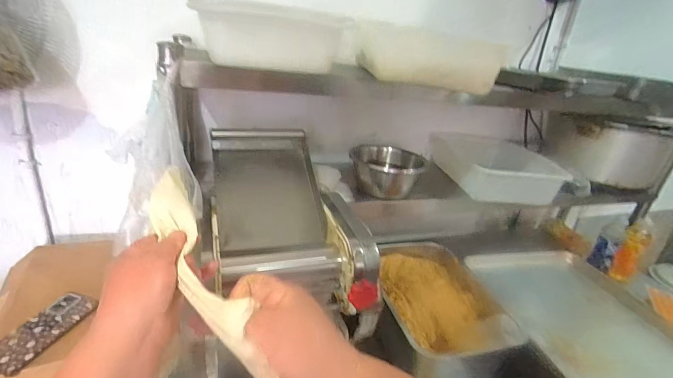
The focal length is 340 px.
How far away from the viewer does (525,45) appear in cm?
104.8

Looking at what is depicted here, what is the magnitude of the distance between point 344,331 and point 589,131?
0.92m

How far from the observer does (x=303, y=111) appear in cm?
93.6

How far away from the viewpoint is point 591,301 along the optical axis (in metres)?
0.91

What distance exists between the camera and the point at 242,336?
0.809 feet

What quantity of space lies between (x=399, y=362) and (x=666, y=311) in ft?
3.09

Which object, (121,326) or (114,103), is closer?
(121,326)

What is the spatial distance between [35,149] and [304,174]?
24.97 inches

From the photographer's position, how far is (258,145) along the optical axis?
2.248 ft

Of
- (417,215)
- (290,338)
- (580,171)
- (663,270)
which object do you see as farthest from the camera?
(663,270)

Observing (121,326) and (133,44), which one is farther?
(133,44)

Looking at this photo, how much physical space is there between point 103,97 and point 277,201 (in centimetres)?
49.8

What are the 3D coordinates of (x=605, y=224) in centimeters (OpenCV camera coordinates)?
(84.0, 11.2, 106.2)

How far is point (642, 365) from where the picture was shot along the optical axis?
0.86m

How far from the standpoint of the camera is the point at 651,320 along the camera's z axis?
2.885 feet

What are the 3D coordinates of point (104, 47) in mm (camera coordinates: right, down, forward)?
(-506, -309, 743)

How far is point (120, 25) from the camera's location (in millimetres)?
737

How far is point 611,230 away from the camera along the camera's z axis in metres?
1.05

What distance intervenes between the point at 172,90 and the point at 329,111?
46.3 centimetres

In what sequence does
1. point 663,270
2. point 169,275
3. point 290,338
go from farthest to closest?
point 663,270 > point 169,275 > point 290,338

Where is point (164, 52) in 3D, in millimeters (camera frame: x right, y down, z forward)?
(-274, -217, 541)

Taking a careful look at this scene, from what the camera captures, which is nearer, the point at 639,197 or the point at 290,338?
the point at 290,338

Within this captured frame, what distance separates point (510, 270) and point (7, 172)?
135.0 centimetres
